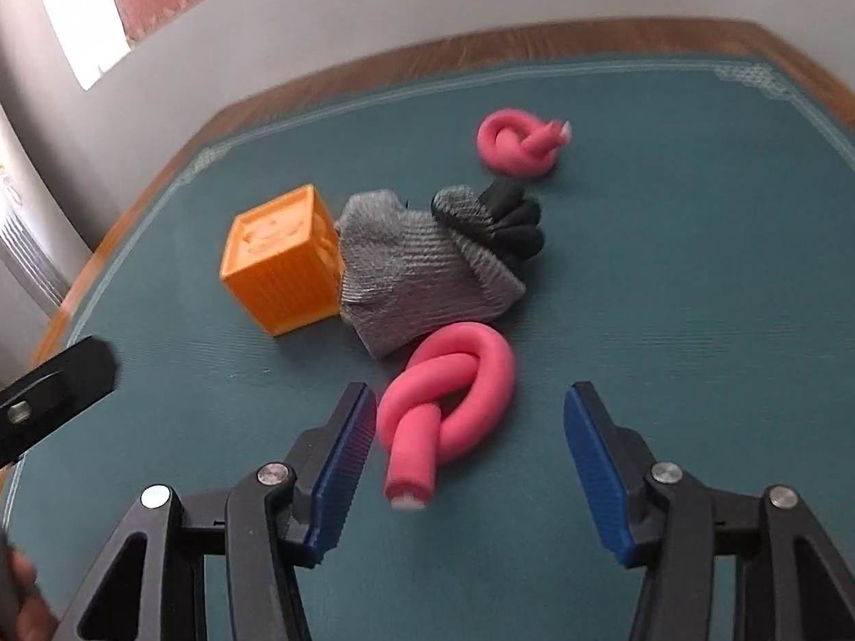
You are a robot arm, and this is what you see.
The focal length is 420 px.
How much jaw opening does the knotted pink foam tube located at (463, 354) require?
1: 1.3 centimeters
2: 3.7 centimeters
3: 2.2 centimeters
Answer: 2
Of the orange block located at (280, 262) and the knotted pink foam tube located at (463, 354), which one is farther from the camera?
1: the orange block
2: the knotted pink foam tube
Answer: 1
